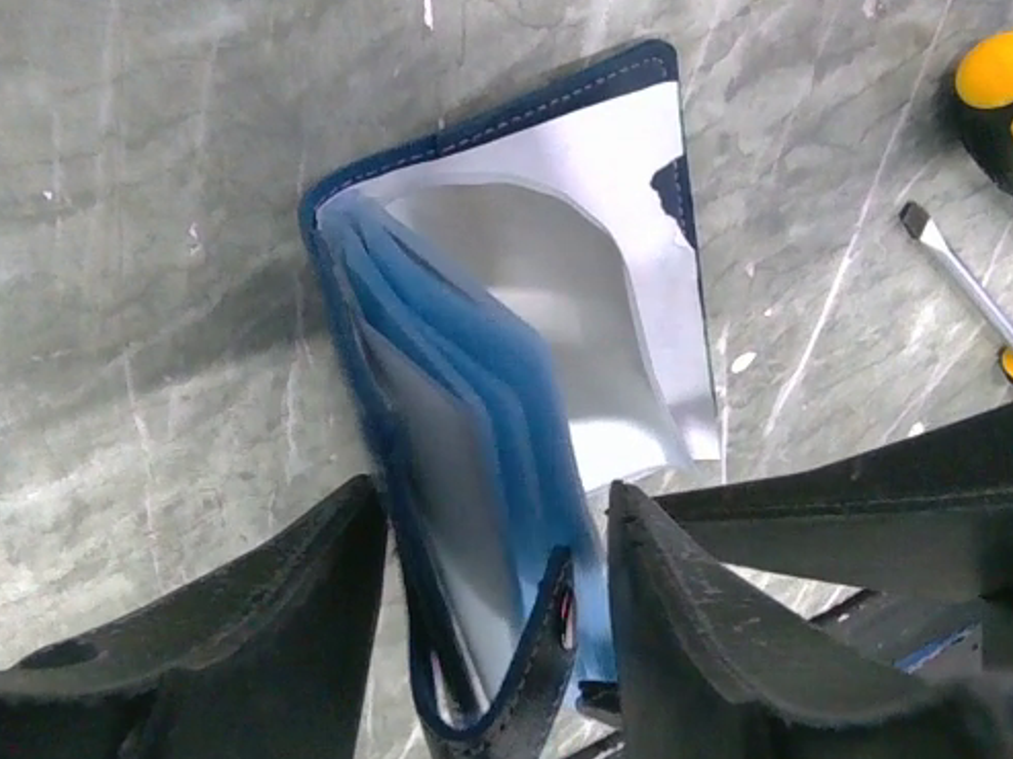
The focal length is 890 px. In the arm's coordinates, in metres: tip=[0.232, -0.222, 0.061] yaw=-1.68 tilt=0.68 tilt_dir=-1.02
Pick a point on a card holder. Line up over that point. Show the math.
Card holder: at (540, 255)
Where the gripper would land: (496, 497)
Offset right in the image ≈ 0.036 m
Offset up in the image ≈ 0.022 m
Image right, in the arm's axes = (cos(yaw), sin(yaw)) = (cos(-1.68), sin(-1.68)) = (-0.109, -0.994)
Image up, in the arm's axes = (-sin(yaw), cos(yaw)) = (0.994, -0.109)
Move = offset right × image right + offset up × image up = 0.036 × (-0.109, -0.994) + 0.022 × (0.994, -0.109) = (0.018, -0.038) m
Goal = tip + move = (0.232, -0.222) + (0.018, -0.038) = (0.250, -0.260) m
Length of the move = √(0.018² + (-0.038)²) = 0.042 m
Already lined up (within 0.02 m)? 0.042 ≥ 0.02, so no
